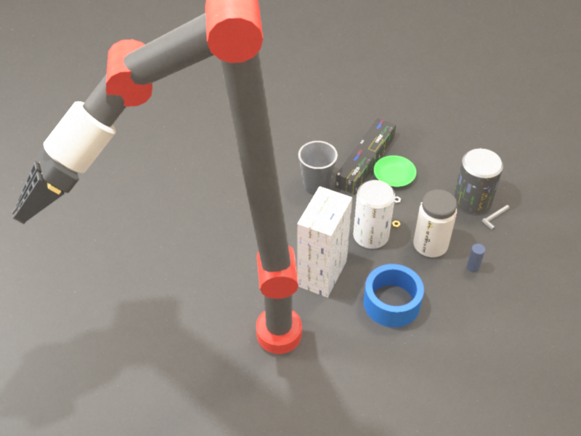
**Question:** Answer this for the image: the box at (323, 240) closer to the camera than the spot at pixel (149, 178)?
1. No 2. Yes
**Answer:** 2

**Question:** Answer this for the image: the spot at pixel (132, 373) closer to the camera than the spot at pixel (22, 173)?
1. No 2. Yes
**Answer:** 2

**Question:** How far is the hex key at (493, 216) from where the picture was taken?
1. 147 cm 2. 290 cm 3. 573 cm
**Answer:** 1

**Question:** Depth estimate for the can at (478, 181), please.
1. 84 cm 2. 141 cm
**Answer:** 2

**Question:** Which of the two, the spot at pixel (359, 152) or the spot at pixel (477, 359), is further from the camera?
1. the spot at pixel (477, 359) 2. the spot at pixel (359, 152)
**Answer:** 2

